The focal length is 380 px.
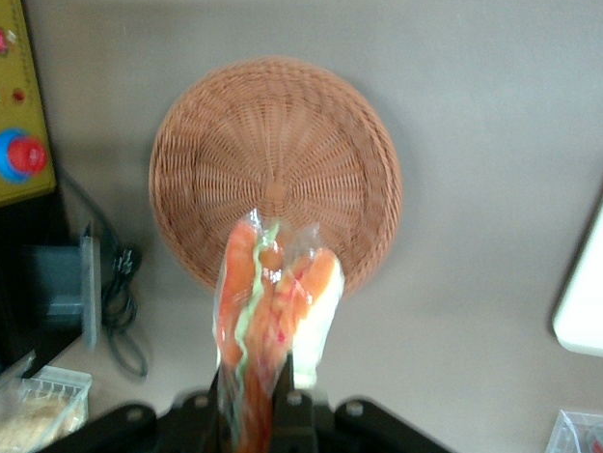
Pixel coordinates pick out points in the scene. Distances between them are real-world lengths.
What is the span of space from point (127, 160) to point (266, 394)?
17.31 inches

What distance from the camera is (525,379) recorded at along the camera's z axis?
522mm

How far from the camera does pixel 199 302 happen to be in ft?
1.79

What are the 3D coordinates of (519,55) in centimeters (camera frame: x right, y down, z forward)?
(23.7, -18.5, 40.4)

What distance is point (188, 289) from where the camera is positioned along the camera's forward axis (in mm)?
542

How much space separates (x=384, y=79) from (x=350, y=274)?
0.750 ft

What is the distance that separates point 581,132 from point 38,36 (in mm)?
648

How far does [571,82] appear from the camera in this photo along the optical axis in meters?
0.41

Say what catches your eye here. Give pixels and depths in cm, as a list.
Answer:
- wrapped sandwich (271, 324): 16.2 cm
- basket (275, 161): 45.6 cm

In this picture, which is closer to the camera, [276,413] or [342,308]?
[276,413]

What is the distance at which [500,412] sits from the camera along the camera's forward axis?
0.54 metres

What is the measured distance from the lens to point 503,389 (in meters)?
0.53

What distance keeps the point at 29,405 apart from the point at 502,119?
78.4cm

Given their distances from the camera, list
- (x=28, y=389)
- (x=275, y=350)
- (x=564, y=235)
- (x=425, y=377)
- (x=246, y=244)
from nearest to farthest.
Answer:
(x=275, y=350)
(x=246, y=244)
(x=564, y=235)
(x=425, y=377)
(x=28, y=389)

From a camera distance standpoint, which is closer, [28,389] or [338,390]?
[338,390]

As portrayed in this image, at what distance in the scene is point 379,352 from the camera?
536 mm

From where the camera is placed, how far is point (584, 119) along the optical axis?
41.4 cm

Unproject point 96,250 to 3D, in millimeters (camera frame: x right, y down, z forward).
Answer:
(-250, 30, 459)
